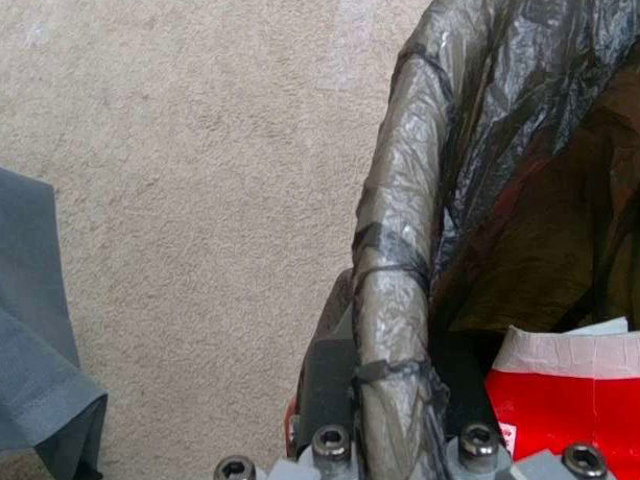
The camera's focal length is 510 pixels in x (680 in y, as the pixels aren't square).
(1) How far is pixel (x=450, y=103) from me, looking through this camera? Roughly is fine. Write numbers in words.
Solution: One hundred thirty-five millimetres
(2) Please tell me the depth of pixel (x=446, y=15) as seen from the camera. Roughly is fine. Write numbers in words.
Solution: One hundred forty-two millimetres
(3) Report the depth value at pixel (x=454, y=186). Roughly is fine. Write numbers in words.
Solution: One hundred forty-three millimetres
(4) Camera-to-pixel (x=456, y=14) range? Roughly is fine. Write numbers in words.
Solution: One hundred forty-three millimetres
